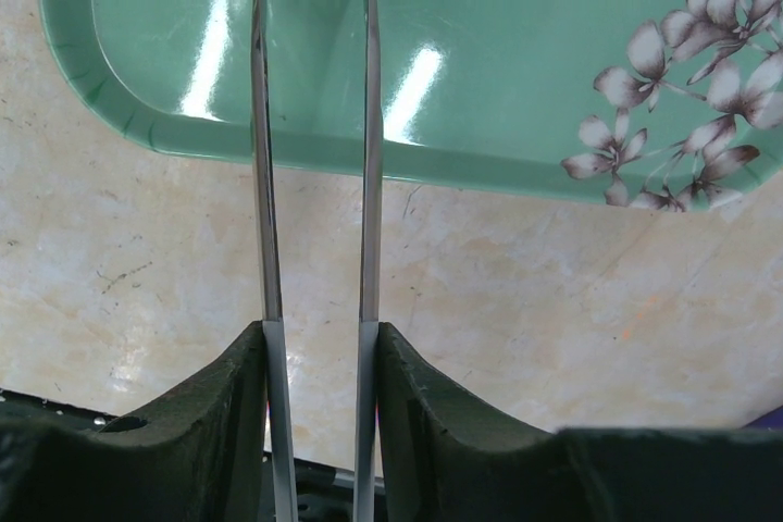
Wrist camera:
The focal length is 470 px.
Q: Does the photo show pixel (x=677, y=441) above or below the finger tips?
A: Below.
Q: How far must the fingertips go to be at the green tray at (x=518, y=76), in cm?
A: 13.4 cm.
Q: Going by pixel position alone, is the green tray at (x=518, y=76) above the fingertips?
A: Yes.
